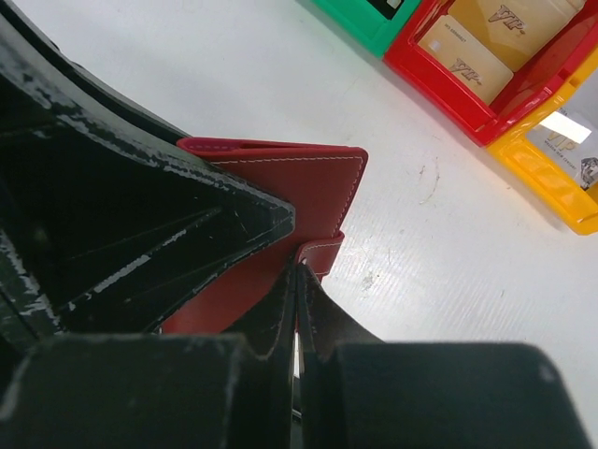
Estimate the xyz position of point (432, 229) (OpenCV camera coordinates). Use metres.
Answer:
(0.127, 0.000, 0.351)

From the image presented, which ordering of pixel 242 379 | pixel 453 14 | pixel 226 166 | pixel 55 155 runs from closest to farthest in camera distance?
pixel 242 379 → pixel 55 155 → pixel 226 166 → pixel 453 14

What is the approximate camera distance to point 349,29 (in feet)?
1.039

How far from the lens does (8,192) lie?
71 millimetres

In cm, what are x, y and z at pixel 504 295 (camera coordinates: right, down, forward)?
(19.8, 6.4, 35.2)

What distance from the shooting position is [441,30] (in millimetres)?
336

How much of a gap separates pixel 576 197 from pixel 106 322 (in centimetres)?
35.9

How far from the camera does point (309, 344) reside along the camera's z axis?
0.236 ft

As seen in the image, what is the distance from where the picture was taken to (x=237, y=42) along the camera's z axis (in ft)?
1.137

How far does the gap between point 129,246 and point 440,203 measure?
1.027 feet

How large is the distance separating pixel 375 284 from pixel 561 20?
287mm

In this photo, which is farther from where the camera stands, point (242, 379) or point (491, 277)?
point (491, 277)

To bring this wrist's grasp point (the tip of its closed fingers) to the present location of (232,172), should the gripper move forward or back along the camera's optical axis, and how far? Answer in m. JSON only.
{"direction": "back", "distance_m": 0.036}

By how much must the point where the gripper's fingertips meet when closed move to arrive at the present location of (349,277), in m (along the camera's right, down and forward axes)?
(0.049, 0.029, 0.203)

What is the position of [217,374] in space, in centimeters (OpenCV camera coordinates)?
(-0.7, 1.3, 3.2)

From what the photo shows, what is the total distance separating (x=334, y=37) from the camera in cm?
34.6

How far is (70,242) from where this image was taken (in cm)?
8.7

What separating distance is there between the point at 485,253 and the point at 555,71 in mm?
163

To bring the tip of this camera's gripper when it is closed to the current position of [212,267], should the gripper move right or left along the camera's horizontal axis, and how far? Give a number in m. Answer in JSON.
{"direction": "left", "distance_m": 0.027}

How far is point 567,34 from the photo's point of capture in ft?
0.991

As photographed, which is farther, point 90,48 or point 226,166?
point 90,48

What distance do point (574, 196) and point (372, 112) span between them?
189mm

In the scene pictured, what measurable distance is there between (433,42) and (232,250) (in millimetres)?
316

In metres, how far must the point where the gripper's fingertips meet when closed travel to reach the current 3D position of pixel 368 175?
0.222

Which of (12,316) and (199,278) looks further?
(199,278)

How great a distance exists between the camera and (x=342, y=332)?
0.263 feet

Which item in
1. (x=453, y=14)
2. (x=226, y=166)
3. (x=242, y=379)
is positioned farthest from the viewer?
(x=453, y=14)
